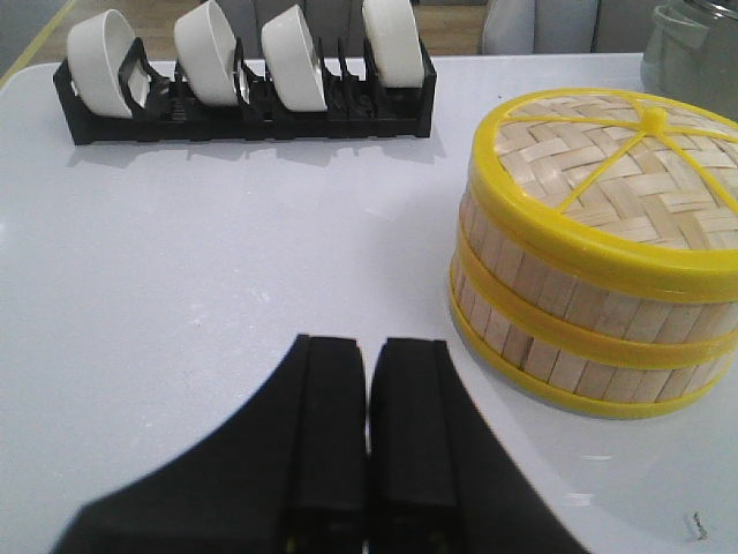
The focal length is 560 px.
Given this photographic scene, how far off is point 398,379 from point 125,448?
1.070ft

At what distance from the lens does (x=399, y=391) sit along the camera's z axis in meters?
0.096

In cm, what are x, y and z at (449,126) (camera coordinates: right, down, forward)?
(9.8, -15.4, 69.9)

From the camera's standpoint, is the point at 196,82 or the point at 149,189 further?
the point at 196,82

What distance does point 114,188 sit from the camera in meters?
0.575

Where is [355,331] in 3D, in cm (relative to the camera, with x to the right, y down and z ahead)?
(-1.1, 6.3, 44.3)

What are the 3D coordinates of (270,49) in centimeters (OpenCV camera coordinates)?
(-10.6, -21.4, 60.3)

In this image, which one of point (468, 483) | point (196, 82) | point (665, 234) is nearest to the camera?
point (468, 483)

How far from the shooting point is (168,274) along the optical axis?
0.483 m

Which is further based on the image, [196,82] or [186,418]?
[196,82]

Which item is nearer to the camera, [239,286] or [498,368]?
[498,368]

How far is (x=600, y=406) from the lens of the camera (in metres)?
0.387

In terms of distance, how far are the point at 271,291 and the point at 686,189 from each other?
0.310 metres

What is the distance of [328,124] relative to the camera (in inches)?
25.63

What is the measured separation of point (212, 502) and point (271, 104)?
0.639 m

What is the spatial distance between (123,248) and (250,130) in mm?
213

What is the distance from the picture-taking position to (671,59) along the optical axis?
68.5cm

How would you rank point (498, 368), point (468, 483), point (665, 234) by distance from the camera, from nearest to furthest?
1. point (468, 483)
2. point (665, 234)
3. point (498, 368)

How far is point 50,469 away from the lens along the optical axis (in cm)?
35.1

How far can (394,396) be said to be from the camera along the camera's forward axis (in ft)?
0.311

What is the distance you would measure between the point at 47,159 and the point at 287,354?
2.014 ft

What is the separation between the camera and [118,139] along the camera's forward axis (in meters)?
0.636

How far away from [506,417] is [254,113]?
16.99 inches
